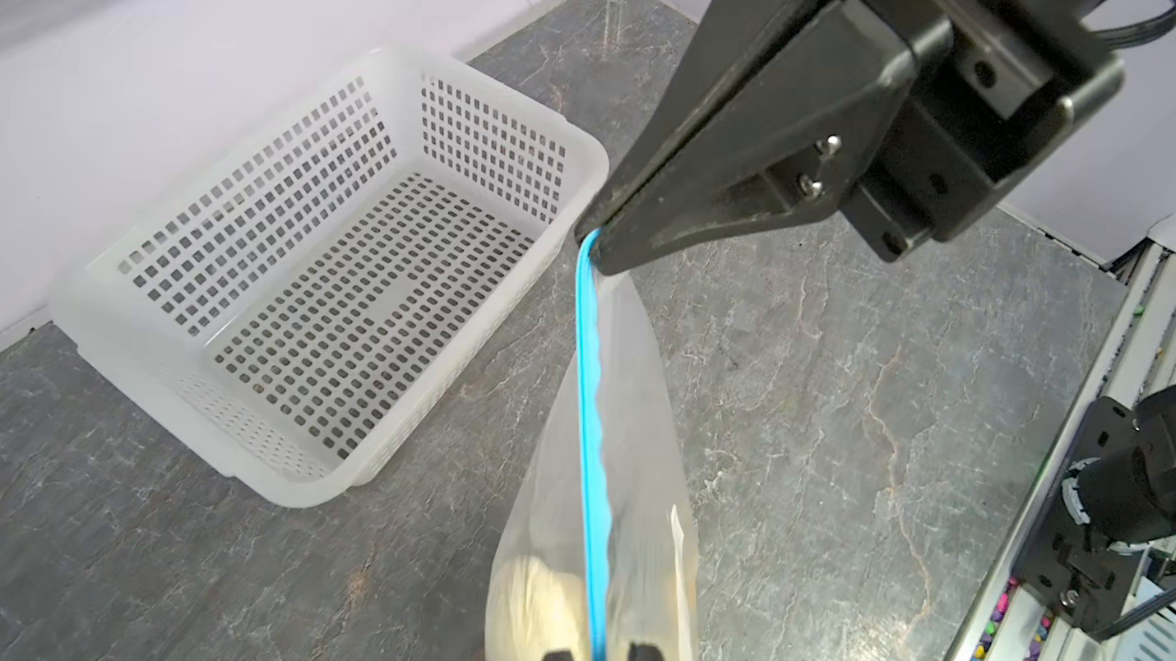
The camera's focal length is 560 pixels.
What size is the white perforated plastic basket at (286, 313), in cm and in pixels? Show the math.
Real size ≈ 35.5 cm
Opposite edges: (174, 433), (475, 71)
Size in the image = √((475 − 174)² + (433 − 71)²) = 471 px
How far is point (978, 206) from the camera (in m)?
0.134
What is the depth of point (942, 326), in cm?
52.4
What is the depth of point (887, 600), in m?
0.413
